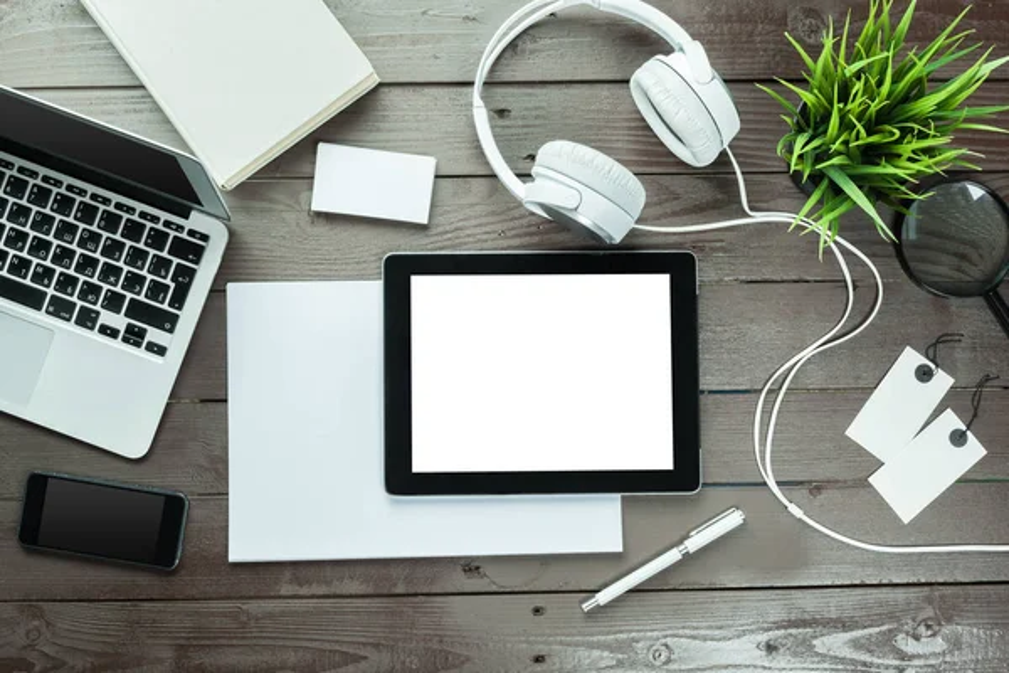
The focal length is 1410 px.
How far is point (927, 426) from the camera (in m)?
1.103
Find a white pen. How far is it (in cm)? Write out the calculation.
Pixel: (668, 557)
Endpoints: (582, 609), (742, 512)
Size in pixels = √((742 - 582)² + (609 - 512)²) = 187 px
Real size ≈ 14.4 cm
Depth = focal length · real size / size in pixels = 1410 · 14.4 / 187 = 108.6 cm
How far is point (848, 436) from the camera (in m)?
1.104
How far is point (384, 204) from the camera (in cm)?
108.3
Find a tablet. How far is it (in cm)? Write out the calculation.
Pixel: (542, 374)
Endpoints: (387, 370), (697, 374)
Size in pixels = √((697 - 387)² + (374 - 370)²) = 310 px
Real size ≈ 23.5 cm
Depth = focal length · real size / size in pixels = 1410 · 23.5 / 310 = 106.9 cm
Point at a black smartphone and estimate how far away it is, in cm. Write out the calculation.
Pixel: (103, 520)
Endpoints: (24, 507), (182, 532)
Size in pixels = √((182 - 24)² + (532 - 507)²) = 160 px
Real size ≈ 12.2 cm
Depth = focal length · real size / size in pixels = 1410 · 12.2 / 160 = 107.5 cm
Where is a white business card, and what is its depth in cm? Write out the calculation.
Pixel: (372, 184)
Endpoints: (315, 175), (433, 190)
Size in pixels = √((433 - 315)² + (190 - 175)²) = 119 px
Real size ≈ 9.1 cm
Depth = focal length · real size / size in pixels = 1410 · 9.1 / 119 = 107.8 cm
